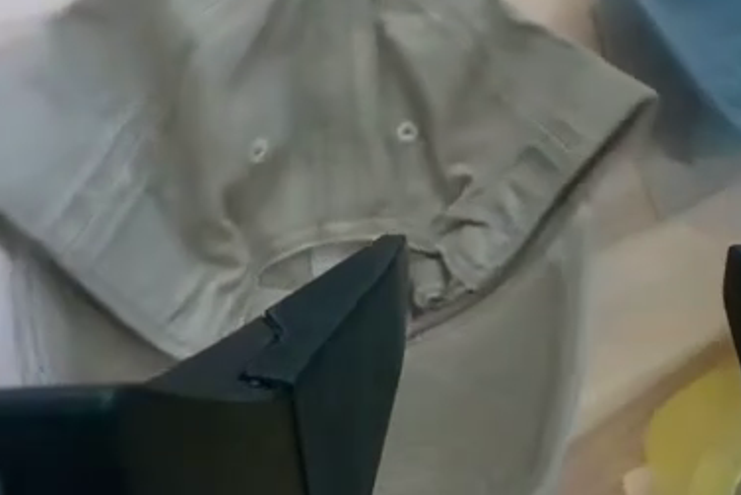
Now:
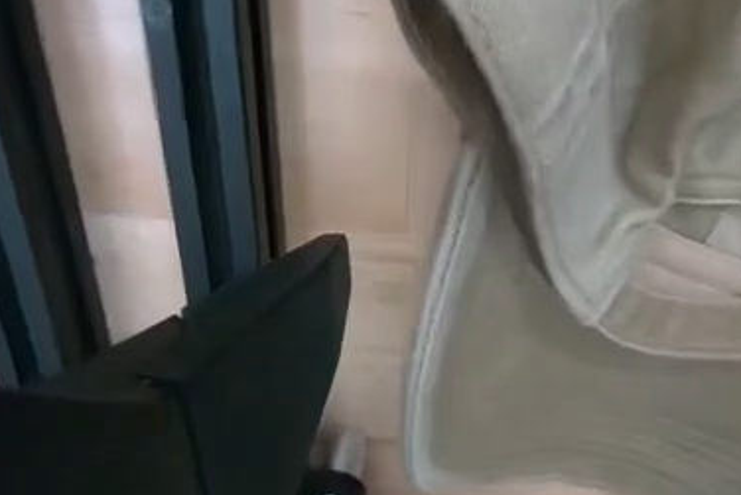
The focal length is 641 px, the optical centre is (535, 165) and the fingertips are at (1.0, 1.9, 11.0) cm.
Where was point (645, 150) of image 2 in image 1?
[208, 231]
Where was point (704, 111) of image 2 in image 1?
[219, 181]
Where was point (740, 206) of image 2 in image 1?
[319, 246]
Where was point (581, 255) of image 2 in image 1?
[175, 317]
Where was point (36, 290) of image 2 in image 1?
out of view
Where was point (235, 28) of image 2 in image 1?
out of view
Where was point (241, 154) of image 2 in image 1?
out of view
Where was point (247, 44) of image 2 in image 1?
out of view
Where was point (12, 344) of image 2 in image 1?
out of view
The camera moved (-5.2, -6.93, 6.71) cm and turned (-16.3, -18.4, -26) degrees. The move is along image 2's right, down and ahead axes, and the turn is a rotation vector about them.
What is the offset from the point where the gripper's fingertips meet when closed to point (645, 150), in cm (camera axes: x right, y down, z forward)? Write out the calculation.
Match in image 1: (208, 231)
Lens distortion: small
With the camera's turn undone = (208, 231) rotated by (16.3, 18.4, 26) degrees = (469, -43)
Shift in y = -43 - 150 = -193 px
Pixels from centre = -43 - 165 = -208 px
Depth = (focal length * move down - pixels from centre * move ahead) / shift = (641 * (-6.93) - (-208) * 6.71) / (-193) = (-4442.13 - (-1395.68)) / (-193) = -3046.45 / (-193) = 15.8 cm
Right of the camera = (x - centre x) * depth / focal length = (645 - 535) * 15.8 / 641 = 2.7 cm
Down from the camera = (y - centre y) * depth / focal length = (150 - 165) * 15.8 / 641 = -0.4 cm
Offset = (right, down, depth) - fingertips = (2.7, -0.4, 15.8) - (1.0, 1.9, 11.0) = (1.7, -2.3, 4.8) cm
Is that point where the fingertips would close? no
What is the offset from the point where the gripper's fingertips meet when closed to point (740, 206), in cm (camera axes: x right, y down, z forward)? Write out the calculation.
Match in image 1: (319, 246)
Lens distortion: small
With the camera's turn undone = (319, 246) rotated by (16.3, 18.4, 26) degrees = (553, 13)
Shift in y = 13 - 206 = -193 px
Pixels from centre = 13 - 165 = -152 px
Depth = (focal length * move down - pixels from centre * move ahead) / shift = (641 * (-6.93) - (-152) * 6.71) / (-193) = (-4442.13 - (-1019.92)) / (-193) = -3422.21 / (-193) = 17.7 cm
Right of the camera = (x - centre x) * depth / focal length = (740 - 535) * 17.7 / 641 = 5.7 cm
Down from the camera = (y - centre y) * depth / focal length = (206 - 165) * 17.7 / 641 = 1.1 cm
Offset = (right, down, depth) - fingertips = (5.7, 1.1, 17.7) - (1.0, 1.9, 11.0) = (4.7, -0.8, 6.7) cm
Is that point where the fingertips would close? no
